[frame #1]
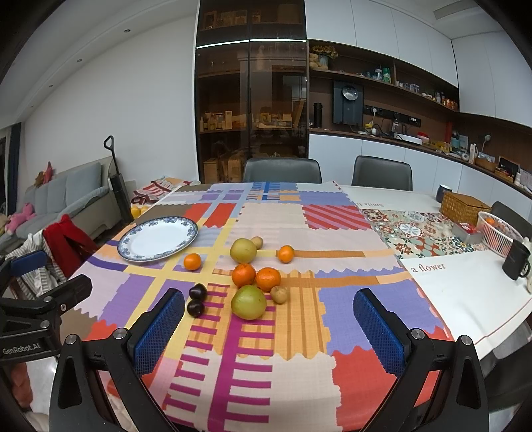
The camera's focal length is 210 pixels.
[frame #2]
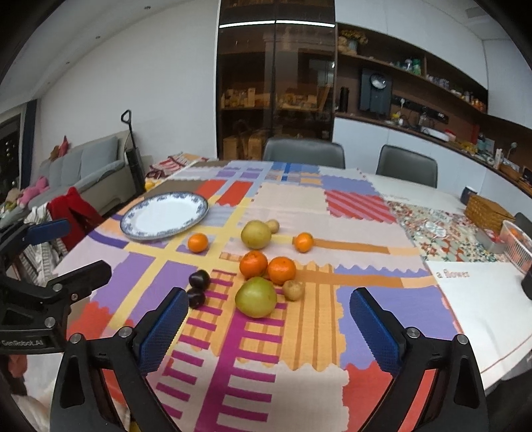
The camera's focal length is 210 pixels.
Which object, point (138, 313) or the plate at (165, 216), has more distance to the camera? plate at (165, 216)
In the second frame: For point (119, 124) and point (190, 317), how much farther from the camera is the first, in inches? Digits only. 56.4
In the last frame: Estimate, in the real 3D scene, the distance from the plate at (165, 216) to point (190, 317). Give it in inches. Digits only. 11.2
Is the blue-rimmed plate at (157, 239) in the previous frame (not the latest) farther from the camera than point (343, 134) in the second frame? No
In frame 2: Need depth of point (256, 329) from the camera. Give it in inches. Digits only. 8.8
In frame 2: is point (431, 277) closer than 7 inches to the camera No
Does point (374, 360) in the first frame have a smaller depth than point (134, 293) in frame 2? Yes
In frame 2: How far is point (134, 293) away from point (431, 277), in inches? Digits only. 19.5
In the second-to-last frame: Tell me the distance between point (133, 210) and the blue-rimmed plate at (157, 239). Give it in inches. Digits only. 44.9
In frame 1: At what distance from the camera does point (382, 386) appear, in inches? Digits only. 6.4
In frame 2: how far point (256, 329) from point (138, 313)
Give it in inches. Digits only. 6.5
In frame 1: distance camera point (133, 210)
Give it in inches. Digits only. 51.5
